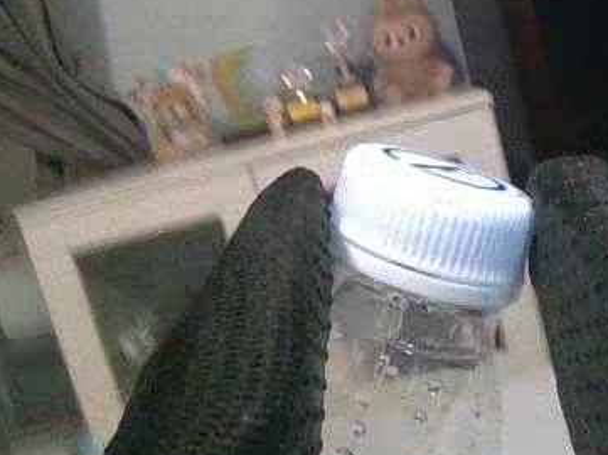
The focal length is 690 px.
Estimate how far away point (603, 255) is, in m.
0.072
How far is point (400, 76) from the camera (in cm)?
120.3
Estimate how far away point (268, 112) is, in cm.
119.4
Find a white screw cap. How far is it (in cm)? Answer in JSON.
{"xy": [428, 226], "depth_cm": 9.1}
